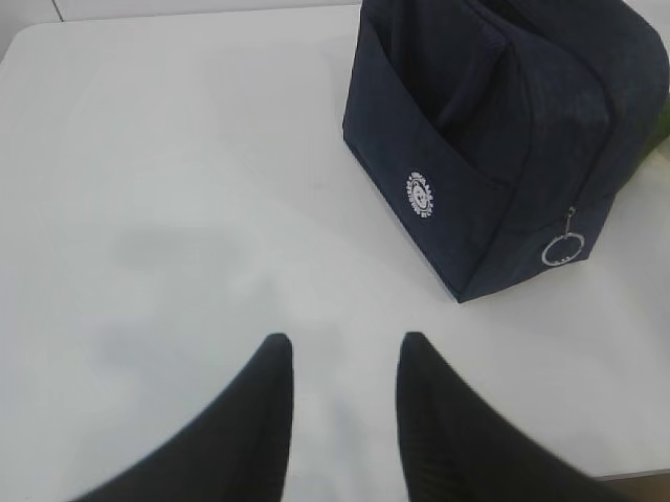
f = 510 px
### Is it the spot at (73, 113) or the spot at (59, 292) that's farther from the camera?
spot at (73, 113)

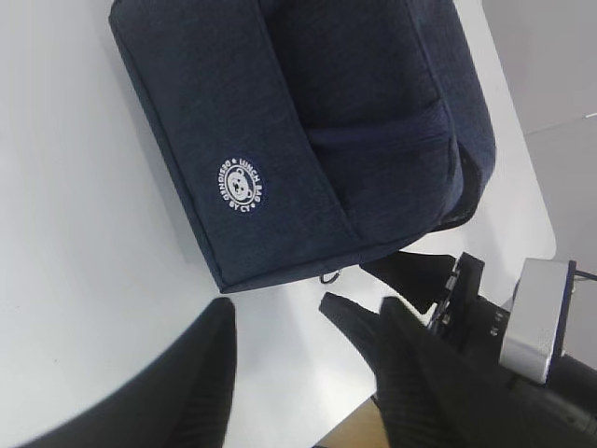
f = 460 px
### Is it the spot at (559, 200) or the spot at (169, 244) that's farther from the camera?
spot at (559, 200)

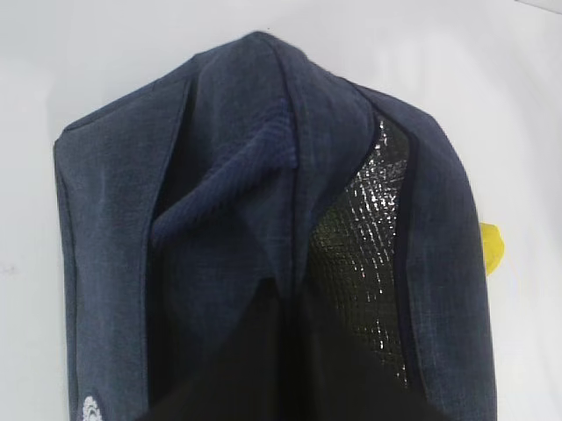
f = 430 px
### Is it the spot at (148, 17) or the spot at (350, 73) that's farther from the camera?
spot at (350, 73)

